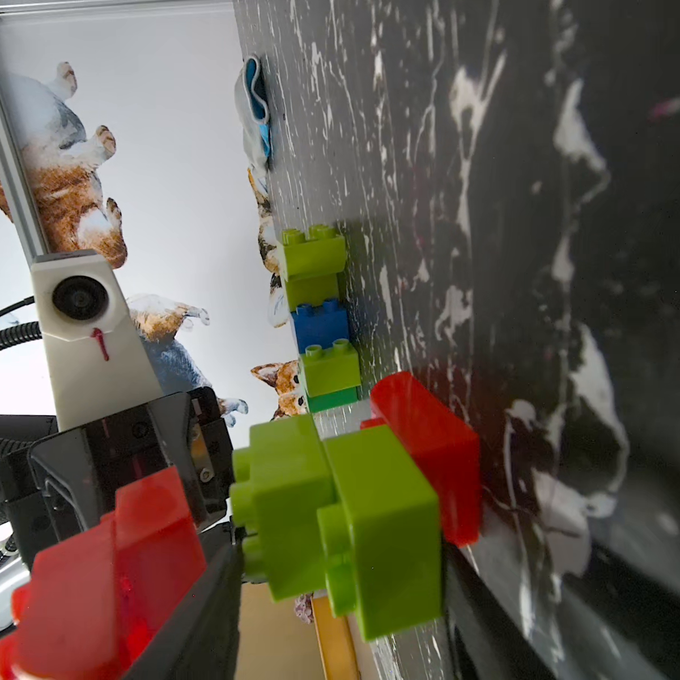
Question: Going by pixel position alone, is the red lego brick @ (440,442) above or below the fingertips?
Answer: Above.

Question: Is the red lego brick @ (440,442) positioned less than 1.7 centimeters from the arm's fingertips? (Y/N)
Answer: N.

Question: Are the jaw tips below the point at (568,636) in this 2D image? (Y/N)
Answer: N.

